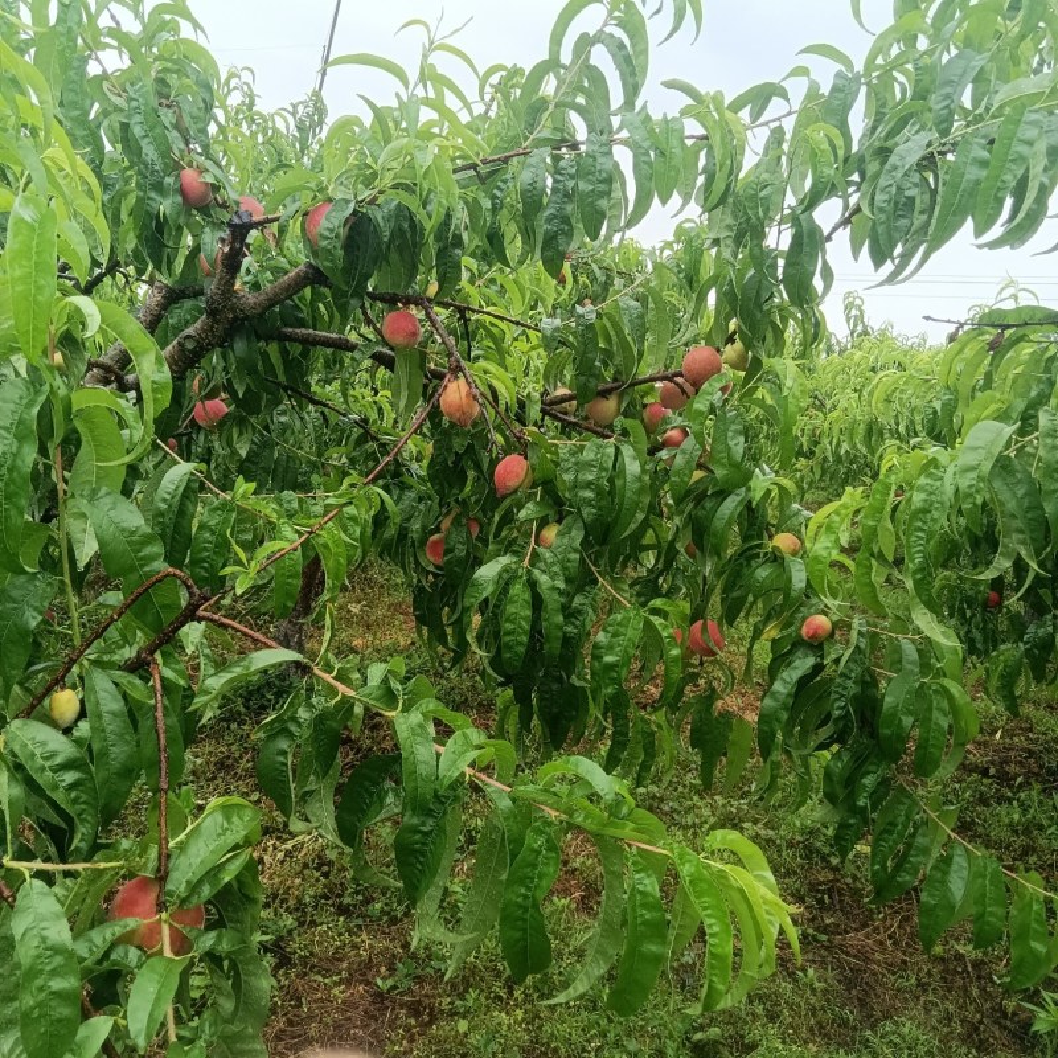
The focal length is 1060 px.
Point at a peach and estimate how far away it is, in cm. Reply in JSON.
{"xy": [148, 914], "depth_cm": 82.6}
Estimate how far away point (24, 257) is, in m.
0.657
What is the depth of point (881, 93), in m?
1.102
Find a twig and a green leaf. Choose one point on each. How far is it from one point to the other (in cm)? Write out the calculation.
Twig: pixel (163, 824), depth ≈ 76.7 cm
Green leaf: pixel (528, 901), depth ≈ 76.2 cm
Offset across the image ≈ 27.0 cm
Depth offset = 76.7 - 76.2 = 0.5 cm
Total distance = sqrt(offset across the image^2 + depth offset^2) = sqrt(27.0^2 + 0.5^2) = 27.0 cm
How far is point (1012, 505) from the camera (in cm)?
108.3
